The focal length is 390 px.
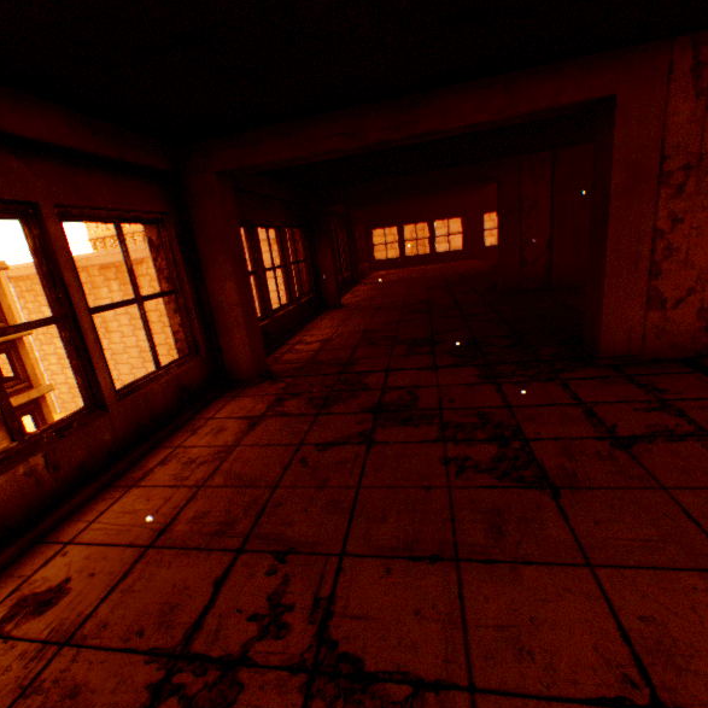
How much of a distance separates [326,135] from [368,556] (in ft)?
11.8

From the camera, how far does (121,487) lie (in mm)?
2737

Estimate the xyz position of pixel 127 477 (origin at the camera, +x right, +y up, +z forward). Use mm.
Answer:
(-1736, -942, 2877)

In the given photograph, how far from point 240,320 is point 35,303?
56415 mm

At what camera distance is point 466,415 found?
320cm

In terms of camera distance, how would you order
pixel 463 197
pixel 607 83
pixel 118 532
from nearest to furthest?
1. pixel 118 532
2. pixel 607 83
3. pixel 463 197

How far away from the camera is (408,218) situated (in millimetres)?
17914

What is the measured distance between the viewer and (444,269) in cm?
1540

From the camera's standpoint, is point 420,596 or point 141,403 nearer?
point 420,596

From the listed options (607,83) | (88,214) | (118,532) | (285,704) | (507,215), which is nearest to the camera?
(285,704)

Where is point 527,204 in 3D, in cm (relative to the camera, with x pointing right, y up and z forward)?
(354, 305, 809)

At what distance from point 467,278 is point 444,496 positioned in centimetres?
1056

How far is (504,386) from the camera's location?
367 cm

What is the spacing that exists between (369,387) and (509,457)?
177 cm

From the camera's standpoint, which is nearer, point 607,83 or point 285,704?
point 285,704

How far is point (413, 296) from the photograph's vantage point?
981 centimetres

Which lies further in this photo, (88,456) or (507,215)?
(507,215)

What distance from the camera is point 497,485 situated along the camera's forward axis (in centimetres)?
229

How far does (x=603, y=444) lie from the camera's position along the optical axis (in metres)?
2.57

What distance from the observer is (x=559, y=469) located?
2.36 metres

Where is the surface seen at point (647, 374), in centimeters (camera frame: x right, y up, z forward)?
(263, -19, 355)

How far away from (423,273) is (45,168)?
13438 mm

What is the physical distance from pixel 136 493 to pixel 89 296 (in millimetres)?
51912
